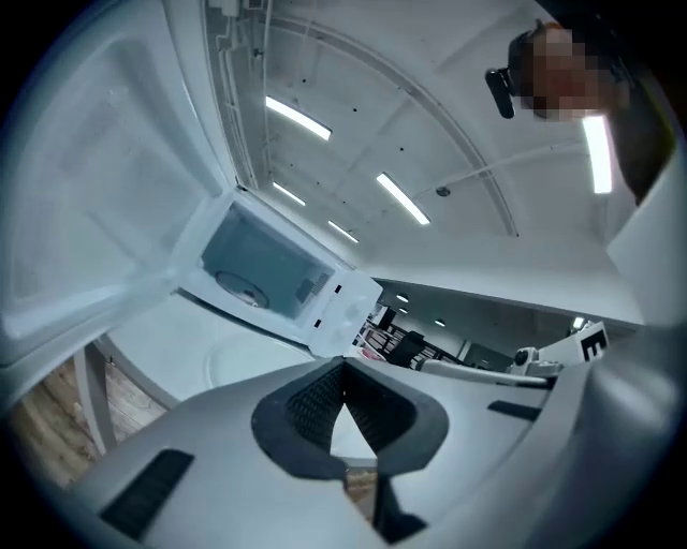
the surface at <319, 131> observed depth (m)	1.88
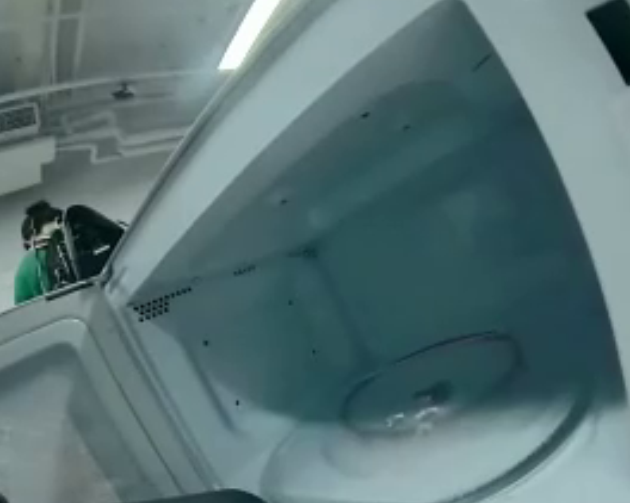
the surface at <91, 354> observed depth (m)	0.23
